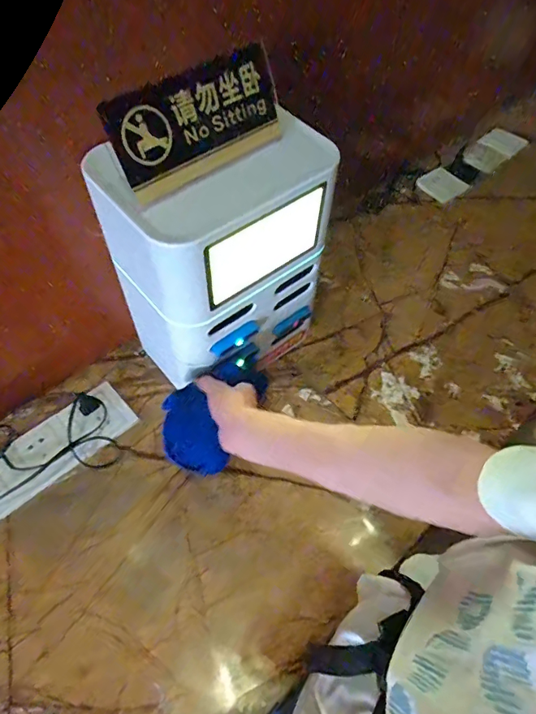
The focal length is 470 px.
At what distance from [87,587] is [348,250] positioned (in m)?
0.65

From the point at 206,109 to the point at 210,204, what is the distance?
0.292 ft

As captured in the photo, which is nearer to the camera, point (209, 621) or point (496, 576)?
point (496, 576)

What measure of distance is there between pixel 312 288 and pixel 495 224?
13.35 inches

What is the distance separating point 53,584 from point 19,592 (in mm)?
38

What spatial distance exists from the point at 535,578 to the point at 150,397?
544mm

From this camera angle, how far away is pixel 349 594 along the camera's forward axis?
1.868 ft

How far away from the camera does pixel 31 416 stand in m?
0.68

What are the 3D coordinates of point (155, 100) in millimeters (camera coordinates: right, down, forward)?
(-103, -235, 425)

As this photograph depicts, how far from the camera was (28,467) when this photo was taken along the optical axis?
63.0 cm

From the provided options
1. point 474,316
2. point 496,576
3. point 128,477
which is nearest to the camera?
point 496,576

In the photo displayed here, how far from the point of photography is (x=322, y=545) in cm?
59.9

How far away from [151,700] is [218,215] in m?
0.53

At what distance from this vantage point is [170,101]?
17.07 inches

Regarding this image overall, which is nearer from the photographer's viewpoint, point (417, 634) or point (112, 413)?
point (417, 634)

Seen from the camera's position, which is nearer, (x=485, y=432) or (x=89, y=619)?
(x=89, y=619)

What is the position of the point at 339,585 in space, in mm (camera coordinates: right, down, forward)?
(88, 283, 576)

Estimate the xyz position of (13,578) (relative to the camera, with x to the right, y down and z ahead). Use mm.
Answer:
(-309, 269, 565)

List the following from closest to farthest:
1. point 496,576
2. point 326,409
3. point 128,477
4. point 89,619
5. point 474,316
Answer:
1. point 496,576
2. point 89,619
3. point 128,477
4. point 326,409
5. point 474,316

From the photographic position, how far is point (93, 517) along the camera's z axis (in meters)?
0.60

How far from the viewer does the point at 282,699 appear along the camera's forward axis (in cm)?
51.4

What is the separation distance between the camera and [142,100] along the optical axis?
416 mm

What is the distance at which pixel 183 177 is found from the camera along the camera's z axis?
465 millimetres
